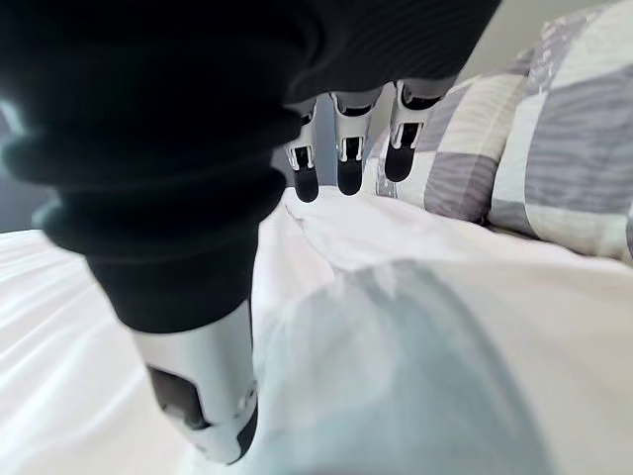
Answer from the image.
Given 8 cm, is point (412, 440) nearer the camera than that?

no

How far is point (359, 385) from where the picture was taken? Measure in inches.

6.1 in

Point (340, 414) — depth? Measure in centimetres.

14.1 cm

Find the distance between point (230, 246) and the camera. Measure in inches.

2.4 in

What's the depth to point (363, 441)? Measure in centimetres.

12.7 cm

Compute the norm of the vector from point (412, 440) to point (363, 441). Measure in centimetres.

1.9 cm

